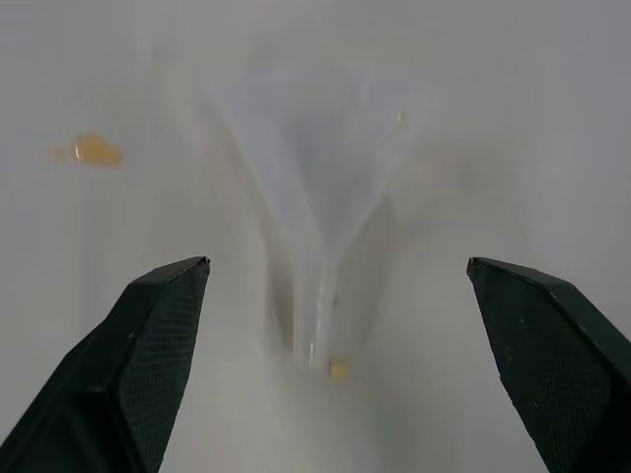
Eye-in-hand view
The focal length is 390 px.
(1) Which one is closer up, pixel (156,61) or pixel (269,290)?
Solution: Pixel (269,290).
(2) does pixel (174,311) sit closer to the lens than pixel (385,308) does
Return a boolean.
Solution: True
(3) Kindly provide the distance between pixel (156,61) and pixel (541,303). [cm] A rough figure will do. Don't use digits.
Solution: Sixteen centimetres.
(4) From this vantage point, how far off is pixel (554,417), in cm? A rough figure will do. Don't use digits.
Solution: Seven centimetres.
(5) How far is pixel (118,371) from me, looking through this camera, in cm? A rough figure will do. Don't use digits.
Solution: Six centimetres.
